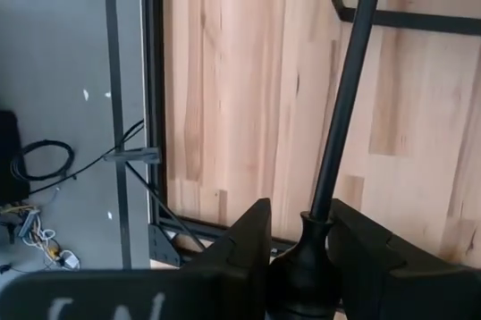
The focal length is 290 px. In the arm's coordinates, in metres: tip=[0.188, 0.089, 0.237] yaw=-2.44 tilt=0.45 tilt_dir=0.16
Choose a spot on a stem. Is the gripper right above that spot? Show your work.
Stem: at (341, 106)
Spot straight below the gripper: (365, 156)
Offset right in the image ~ 0.017 m (measured in the arm's xy plane; from this camera angle, the point appears left of the landing spot)
Offset up in the image ~ 0.038 m
Image right, in the arm's axes = (cos(yaw), sin(yaw)) = (cos(-2.44), sin(-2.44)) = (-0.764, -0.645)
Image up, in the arm's axes = (-sin(yaw), cos(yaw)) = (0.645, -0.764)
Move = offset right * image right + offset up * image up = 0.017 * (-0.764, -0.645) + 0.038 * (0.645, -0.764) = (0.012, -0.040) m
Goal = tip + move = (0.188, 0.089) + (0.012, -0.040) = (0.200, 0.049) m
Length of the move = sqrt(0.012**2 + (-0.040)**2) = 0.042 m
Lined up (within 0.02 m)? 0.042 >= 0.02, so no
